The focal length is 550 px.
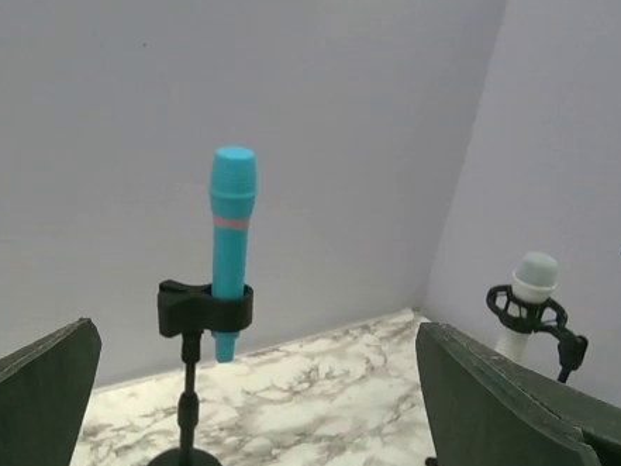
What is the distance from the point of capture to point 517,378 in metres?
0.101

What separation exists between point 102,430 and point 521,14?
0.931 meters

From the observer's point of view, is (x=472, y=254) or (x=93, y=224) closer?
(x=93, y=224)

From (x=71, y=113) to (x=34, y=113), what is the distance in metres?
0.040

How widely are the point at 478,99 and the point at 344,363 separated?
53.8cm

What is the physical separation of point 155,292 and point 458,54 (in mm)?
634

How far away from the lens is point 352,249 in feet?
3.323

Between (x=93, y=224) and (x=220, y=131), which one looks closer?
(x=93, y=224)

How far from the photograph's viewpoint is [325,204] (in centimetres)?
93.0

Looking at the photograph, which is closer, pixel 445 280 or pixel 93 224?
pixel 93 224

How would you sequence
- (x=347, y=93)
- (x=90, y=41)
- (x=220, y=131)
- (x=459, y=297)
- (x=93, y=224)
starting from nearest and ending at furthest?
(x=90, y=41) → (x=93, y=224) → (x=220, y=131) → (x=347, y=93) → (x=459, y=297)

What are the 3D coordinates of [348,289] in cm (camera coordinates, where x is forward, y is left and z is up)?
(105.4, -7.2, -10.8)

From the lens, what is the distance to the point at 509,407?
9.2 cm

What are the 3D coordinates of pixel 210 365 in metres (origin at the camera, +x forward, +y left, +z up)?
(0.902, 0.167, -0.221)

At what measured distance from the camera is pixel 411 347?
1.053 m

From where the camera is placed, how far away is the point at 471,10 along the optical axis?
3.064 feet

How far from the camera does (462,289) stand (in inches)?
44.11

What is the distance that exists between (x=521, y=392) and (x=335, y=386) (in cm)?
84.1

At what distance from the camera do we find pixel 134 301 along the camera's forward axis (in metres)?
0.791

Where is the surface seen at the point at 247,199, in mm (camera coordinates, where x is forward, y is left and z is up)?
(515, 59, 31)

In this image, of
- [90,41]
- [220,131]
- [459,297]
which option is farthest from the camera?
[459,297]

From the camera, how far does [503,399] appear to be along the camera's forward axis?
0.094 m

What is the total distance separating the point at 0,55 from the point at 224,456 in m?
0.554
